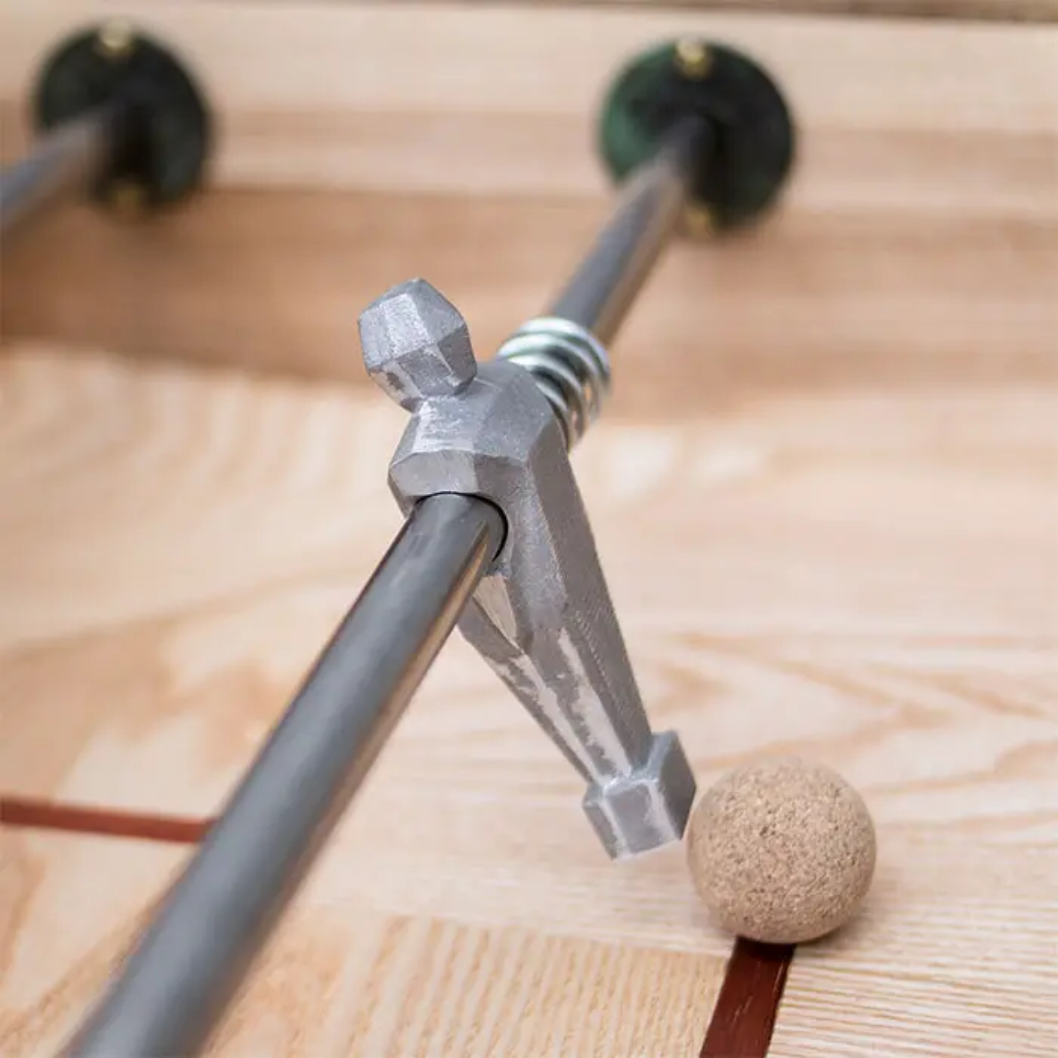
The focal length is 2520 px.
The tan cork ball at [782, 851] sits 47 cm from the camera.
The coiled spring on rod at [563, 369] sits 49 cm from the camera.
The spot at pixel [303, 511] sits 67 cm from the camera.
The spot at pixel [442, 558] sits 42 cm from the camera.
The spot at pixel [618, 283] sits 56 cm from the camera.
The spot at pixel [922, 225] sits 68 cm from the camera.
The vector from the tan cork ball at [782, 851] to the coiled spring on rod at [563, 369] has a length of 10 cm.
Straight-line distance, the spot at pixel [303, 511] to the spot at pixel [442, 558]: 25 cm.
